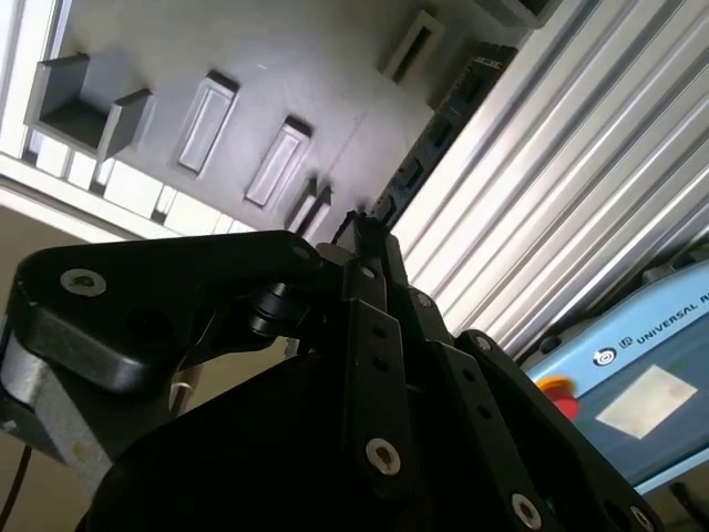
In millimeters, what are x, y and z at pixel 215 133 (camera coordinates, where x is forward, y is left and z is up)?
(248, 78, 75)

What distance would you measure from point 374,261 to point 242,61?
0.533 feet

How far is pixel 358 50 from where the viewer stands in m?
0.236

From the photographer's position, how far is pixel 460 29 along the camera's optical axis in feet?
0.766

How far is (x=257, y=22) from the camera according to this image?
0.742 feet

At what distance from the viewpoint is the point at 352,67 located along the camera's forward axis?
0.240 m

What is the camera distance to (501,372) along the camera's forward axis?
0.105 m

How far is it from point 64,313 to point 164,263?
0.070ft

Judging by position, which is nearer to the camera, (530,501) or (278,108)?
(530,501)

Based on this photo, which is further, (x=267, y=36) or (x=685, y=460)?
(x=685, y=460)

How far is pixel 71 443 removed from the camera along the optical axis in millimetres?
64

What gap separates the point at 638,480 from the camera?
413mm

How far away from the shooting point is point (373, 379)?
77 millimetres

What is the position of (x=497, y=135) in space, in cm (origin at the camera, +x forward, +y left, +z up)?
(27.2, -9.0, 8.0)

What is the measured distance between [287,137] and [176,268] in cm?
18.1

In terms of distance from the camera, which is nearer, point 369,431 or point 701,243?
point 369,431

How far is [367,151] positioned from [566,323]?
0.218 metres
